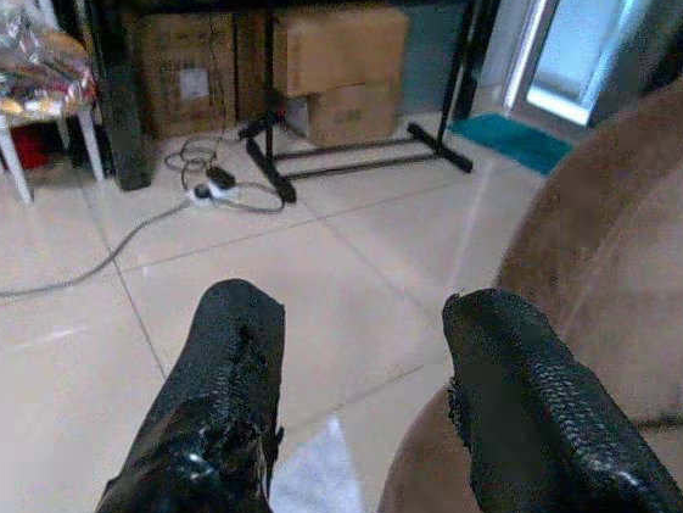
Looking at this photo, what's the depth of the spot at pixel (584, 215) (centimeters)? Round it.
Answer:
38 centimeters
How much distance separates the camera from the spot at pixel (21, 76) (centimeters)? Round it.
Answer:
115 centimeters
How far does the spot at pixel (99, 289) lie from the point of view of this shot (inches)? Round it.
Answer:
42 inches
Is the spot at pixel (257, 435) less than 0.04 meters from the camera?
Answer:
nope
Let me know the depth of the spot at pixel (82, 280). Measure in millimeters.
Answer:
1098 millimeters
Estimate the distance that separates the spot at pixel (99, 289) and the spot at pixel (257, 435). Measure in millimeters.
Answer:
1143 millimeters
